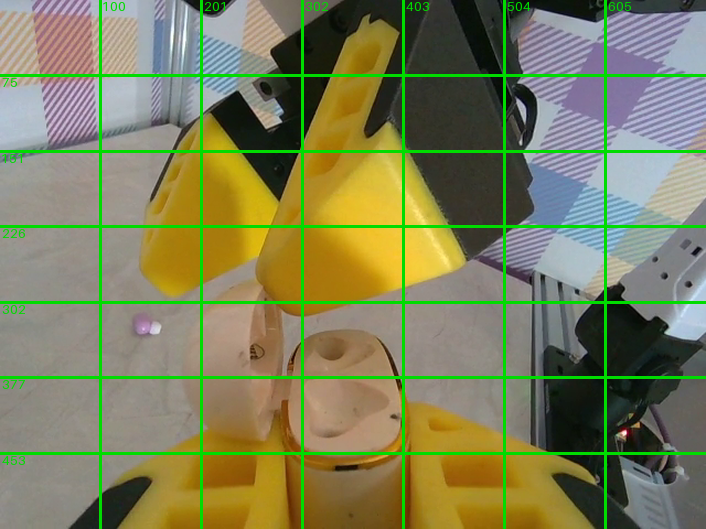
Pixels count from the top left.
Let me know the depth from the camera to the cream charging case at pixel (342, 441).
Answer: 6.3 centimeters
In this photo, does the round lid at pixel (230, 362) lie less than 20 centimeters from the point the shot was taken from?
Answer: yes
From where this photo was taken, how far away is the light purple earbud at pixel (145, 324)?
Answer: 38.6 centimeters
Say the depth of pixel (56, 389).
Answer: 32.5 centimeters
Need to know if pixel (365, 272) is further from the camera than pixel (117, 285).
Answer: no
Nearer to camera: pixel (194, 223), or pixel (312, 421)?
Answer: pixel (312, 421)
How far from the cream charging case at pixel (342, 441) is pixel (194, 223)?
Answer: 10.4 centimeters
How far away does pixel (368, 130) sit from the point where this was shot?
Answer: 7.7 centimeters
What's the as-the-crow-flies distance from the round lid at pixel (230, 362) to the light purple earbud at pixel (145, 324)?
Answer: 36.1 centimeters
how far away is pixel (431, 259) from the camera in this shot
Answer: 8.6 centimeters
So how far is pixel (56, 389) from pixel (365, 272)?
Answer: 34.0 centimeters
